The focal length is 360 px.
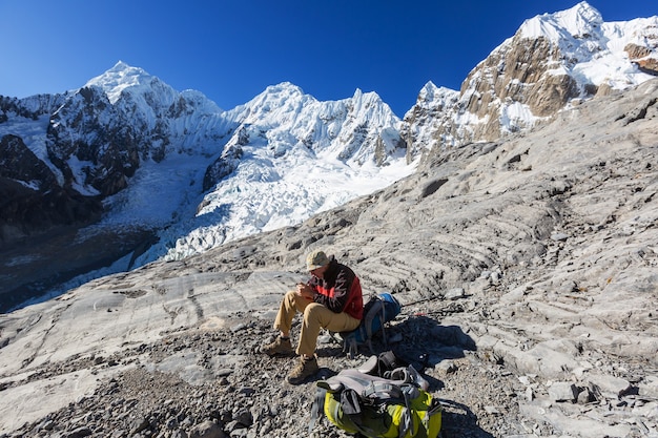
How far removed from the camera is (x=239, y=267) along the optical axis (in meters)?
16.1

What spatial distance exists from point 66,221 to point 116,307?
57.7 meters

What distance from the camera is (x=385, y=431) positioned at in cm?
296

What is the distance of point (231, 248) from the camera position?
20.9 metres

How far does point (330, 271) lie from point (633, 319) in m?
3.55

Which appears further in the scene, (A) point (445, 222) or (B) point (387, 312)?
(A) point (445, 222)

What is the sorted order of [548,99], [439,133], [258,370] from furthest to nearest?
[439,133] > [548,99] > [258,370]

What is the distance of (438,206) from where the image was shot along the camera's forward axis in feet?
41.0

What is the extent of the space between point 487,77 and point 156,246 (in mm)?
62319

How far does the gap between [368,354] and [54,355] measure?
6.58 meters

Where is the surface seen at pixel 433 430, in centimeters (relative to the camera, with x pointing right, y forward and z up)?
(85, 291, -171)

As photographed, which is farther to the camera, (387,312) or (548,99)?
(548,99)

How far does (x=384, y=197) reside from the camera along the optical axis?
1925 cm

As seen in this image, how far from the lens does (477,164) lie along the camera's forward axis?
54.9 ft

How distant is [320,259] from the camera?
4.51m

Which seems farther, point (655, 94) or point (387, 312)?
point (655, 94)

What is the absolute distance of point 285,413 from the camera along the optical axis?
12.2ft

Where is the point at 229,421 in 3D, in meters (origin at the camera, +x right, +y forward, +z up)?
(-1.03, 3.73, -2.10)

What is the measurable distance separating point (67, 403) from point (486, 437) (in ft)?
15.1

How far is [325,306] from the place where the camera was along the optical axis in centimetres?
440

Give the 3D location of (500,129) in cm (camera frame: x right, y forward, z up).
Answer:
(2765, 5797, 1438)

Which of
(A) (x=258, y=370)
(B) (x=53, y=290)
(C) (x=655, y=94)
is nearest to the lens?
(A) (x=258, y=370)

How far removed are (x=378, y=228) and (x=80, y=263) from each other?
4179 cm
